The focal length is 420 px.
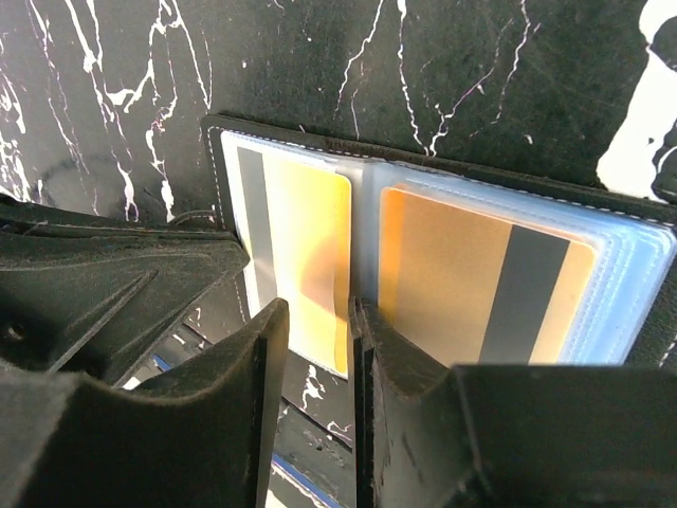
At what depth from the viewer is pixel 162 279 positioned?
0.508ft

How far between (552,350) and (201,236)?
128 millimetres

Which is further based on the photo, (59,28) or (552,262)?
(59,28)

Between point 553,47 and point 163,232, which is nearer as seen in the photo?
point 553,47

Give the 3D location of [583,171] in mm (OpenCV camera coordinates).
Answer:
(56, -20, 94)

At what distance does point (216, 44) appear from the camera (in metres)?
0.138

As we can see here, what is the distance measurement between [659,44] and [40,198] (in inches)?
13.71

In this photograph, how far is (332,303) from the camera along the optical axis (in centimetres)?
16.3

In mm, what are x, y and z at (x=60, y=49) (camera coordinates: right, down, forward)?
(-129, -97, 191)

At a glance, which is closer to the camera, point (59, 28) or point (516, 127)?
point (516, 127)

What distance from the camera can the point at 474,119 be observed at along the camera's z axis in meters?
0.103

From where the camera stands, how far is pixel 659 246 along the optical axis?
0.299 ft

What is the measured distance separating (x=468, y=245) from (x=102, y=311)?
0.413 ft

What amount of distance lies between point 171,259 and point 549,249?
12.4cm

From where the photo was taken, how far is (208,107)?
15.3cm

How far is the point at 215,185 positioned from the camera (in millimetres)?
173

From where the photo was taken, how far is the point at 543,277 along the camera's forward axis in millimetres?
107

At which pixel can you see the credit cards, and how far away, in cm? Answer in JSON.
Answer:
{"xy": [465, 275], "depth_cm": 12.0}
